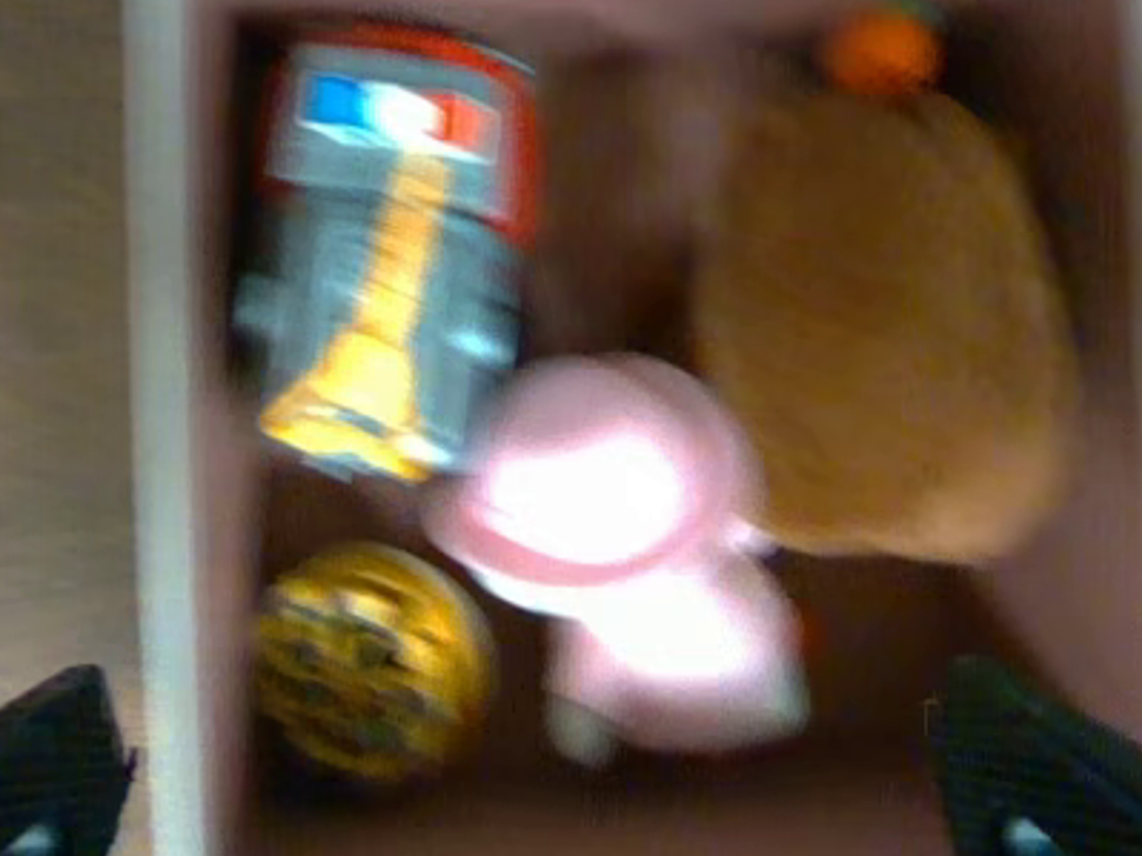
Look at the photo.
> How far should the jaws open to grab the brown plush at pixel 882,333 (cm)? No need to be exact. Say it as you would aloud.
eight centimetres
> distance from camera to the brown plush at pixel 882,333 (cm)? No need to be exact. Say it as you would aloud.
nineteen centimetres
